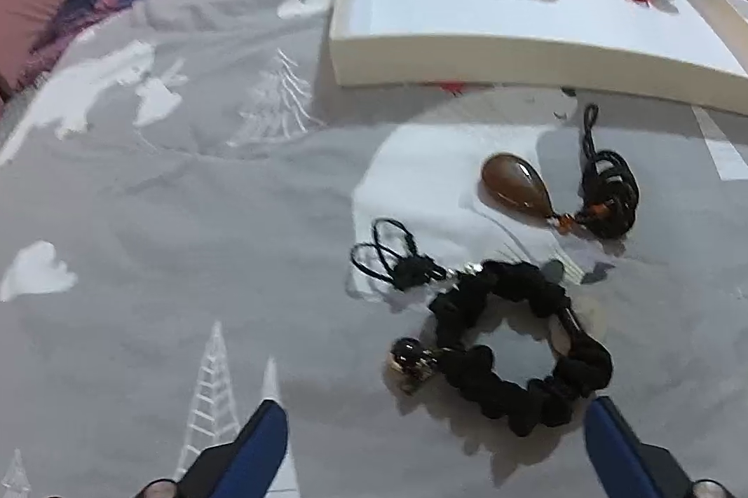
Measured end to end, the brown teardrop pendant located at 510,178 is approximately 0.040m.
